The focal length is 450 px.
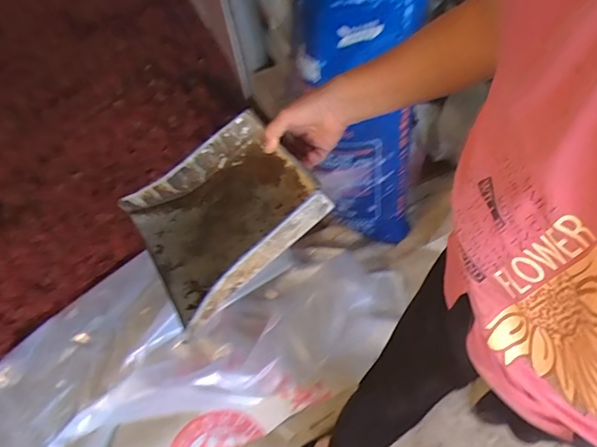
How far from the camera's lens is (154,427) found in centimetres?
117.1

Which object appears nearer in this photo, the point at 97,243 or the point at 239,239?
the point at 239,239

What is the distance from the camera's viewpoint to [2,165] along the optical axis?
4.955 ft

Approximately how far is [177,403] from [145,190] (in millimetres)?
653

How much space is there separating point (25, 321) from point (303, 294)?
0.814m

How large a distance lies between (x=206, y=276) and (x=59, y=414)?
0.919m

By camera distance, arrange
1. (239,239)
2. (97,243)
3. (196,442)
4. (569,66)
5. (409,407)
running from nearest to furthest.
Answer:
1. (569,66)
2. (239,239)
3. (409,407)
4. (196,442)
5. (97,243)

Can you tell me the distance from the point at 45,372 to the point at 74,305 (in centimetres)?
19.3

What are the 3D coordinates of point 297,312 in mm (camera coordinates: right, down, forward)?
(-2, 243, 1212)

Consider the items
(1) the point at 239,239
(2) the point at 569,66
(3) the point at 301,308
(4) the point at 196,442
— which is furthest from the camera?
(3) the point at 301,308

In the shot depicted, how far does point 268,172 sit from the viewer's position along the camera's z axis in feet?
2.028

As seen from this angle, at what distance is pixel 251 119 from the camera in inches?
25.17

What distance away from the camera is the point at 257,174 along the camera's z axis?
0.625 meters

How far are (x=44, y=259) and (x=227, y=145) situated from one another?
99.5 cm

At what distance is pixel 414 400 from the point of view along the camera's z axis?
2.506 ft

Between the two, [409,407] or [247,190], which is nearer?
[247,190]

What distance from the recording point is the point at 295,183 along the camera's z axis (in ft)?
1.916

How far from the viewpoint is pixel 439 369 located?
667 mm

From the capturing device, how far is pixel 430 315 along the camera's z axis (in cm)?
64.1

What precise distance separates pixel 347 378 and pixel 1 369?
0.962m

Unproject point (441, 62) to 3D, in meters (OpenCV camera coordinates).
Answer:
(0.151, -0.169, 0.458)

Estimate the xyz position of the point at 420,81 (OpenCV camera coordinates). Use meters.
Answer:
(0.134, -0.156, 0.476)

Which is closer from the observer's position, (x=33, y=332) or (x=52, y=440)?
(x=52, y=440)
